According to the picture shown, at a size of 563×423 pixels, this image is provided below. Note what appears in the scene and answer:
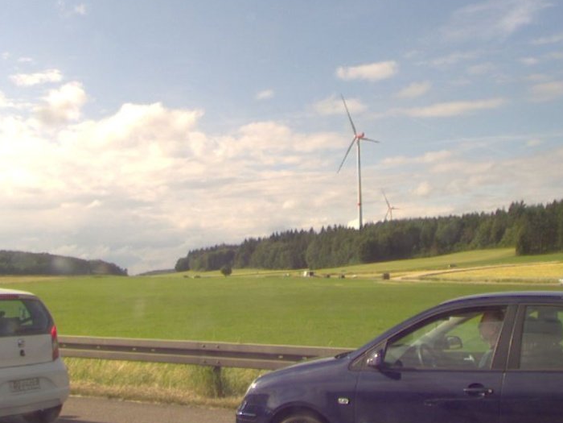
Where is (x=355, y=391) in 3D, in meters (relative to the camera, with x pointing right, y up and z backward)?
(0.51, -1.23, -5.54)

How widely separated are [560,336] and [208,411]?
15.8 feet

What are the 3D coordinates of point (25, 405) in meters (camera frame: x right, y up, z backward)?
(-2.53, -1.83, -7.54)

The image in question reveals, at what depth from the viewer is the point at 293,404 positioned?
5737 mm

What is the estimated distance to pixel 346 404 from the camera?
18.3ft

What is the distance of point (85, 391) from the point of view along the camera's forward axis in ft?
35.0

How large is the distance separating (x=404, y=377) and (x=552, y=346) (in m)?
1.50

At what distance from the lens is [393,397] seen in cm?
541

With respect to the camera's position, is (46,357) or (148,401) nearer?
(46,357)

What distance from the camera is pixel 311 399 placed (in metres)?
5.72

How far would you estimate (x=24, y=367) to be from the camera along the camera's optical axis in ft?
24.9

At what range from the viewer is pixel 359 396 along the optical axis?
5557 millimetres

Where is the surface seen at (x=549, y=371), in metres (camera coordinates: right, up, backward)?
(1.93, -1.11, -5.74)

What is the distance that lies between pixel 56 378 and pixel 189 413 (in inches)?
70.2

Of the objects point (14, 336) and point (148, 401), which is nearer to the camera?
point (14, 336)

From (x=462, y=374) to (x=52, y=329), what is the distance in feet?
13.8

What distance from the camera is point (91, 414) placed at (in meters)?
8.89

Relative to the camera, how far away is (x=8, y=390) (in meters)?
7.40

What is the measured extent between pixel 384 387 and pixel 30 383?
13.0 ft

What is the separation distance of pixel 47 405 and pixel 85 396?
8.99ft
